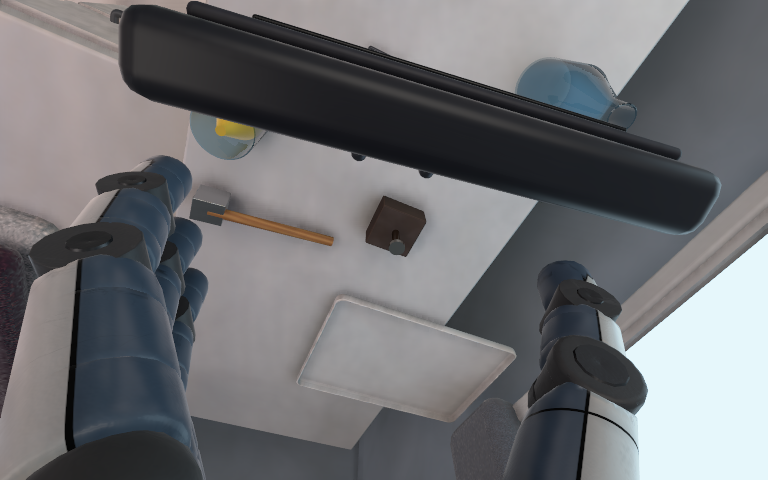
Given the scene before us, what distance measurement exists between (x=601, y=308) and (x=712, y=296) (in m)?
0.769

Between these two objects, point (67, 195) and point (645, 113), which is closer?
point (67, 195)

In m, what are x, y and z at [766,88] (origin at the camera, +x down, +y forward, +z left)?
(-0.335, 0.759, -0.847)

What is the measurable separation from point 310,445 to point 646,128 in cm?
233.9

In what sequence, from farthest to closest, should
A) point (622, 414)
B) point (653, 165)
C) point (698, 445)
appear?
1. point (698, 445)
2. point (653, 165)
3. point (622, 414)

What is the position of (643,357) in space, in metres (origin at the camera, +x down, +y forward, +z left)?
(0.247, 0.719, -0.545)

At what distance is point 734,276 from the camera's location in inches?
24.47

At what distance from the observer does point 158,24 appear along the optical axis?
0.113m

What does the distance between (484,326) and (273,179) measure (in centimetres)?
108.5

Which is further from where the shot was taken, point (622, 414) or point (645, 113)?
point (645, 113)

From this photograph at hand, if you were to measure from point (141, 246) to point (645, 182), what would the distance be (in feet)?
0.580

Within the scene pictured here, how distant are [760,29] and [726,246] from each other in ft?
1.983

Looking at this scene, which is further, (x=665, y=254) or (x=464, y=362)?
(x=464, y=362)

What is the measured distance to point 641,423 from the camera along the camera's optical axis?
680 mm

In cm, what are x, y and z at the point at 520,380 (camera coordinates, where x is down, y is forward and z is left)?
(46.7, 113.9, -45.4)

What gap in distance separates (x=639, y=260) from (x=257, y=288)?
991 millimetres

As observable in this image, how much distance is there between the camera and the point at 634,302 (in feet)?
2.443

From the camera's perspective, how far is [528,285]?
1.265 metres

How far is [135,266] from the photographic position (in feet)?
0.214

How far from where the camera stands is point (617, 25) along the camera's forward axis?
57.5 centimetres

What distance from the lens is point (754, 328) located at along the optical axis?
1.876 ft

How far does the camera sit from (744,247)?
613mm

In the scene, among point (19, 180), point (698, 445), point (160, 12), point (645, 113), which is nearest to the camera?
point (160, 12)
